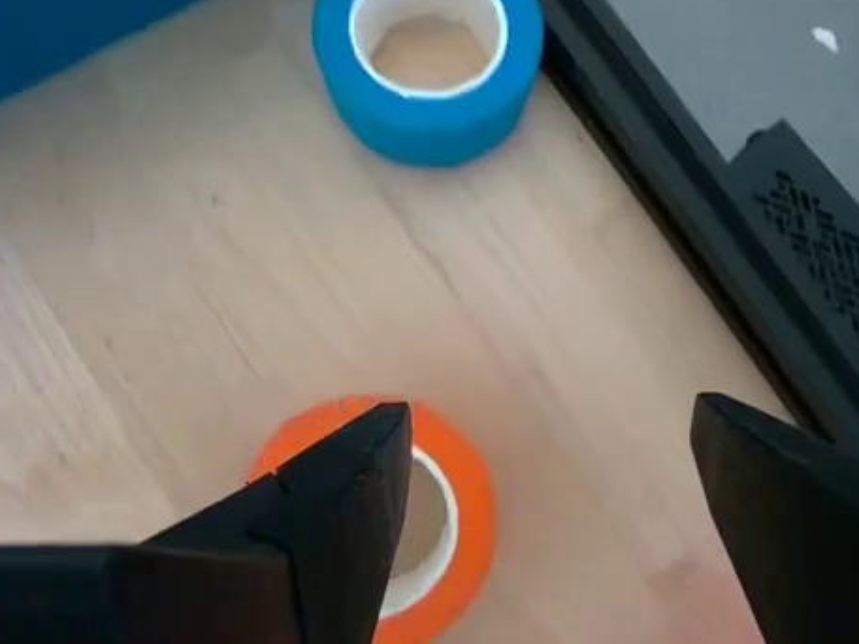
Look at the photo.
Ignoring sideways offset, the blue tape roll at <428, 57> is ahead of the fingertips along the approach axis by 11 centimeters.
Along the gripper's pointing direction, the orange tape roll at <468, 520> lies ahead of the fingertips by 2 centimeters.
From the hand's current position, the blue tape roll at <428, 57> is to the left.
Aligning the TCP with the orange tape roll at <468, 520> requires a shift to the left.
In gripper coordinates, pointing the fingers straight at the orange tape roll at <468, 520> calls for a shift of 2 centimeters to the left and 4 centimeters down.
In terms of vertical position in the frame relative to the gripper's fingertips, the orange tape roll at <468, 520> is further down.
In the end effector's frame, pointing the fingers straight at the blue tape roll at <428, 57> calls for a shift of 3 centimeters to the left and 6 centimeters up.
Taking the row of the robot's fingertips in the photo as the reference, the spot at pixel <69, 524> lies below it.
